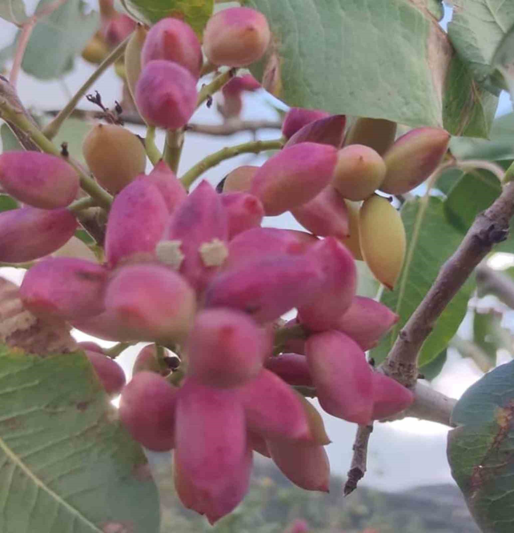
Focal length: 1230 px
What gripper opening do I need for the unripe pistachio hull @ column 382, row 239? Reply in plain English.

For the unripe pistachio hull @ column 382, row 239, the width is 0.009 metres.

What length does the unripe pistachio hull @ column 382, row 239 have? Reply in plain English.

From one end to the other, the unripe pistachio hull @ column 382, row 239 is roughly 0.020 metres.

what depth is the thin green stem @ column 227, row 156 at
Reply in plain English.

Along the camera's viewing axis, the thin green stem @ column 227, row 156 is 0.272 metres out.

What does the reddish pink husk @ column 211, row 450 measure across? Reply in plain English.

The width of the reddish pink husk @ column 211, row 450 is 0.012 metres.

